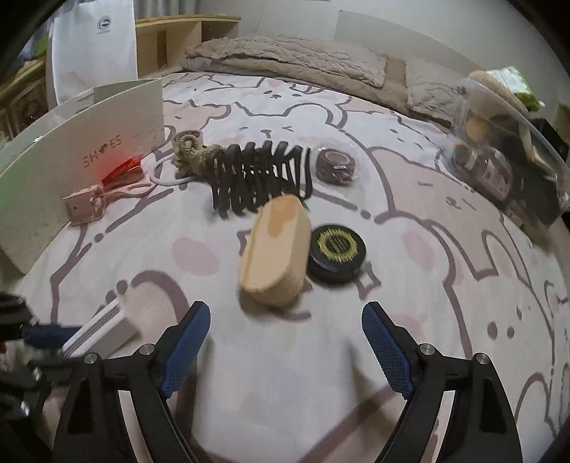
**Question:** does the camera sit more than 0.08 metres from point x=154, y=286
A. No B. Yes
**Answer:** B.

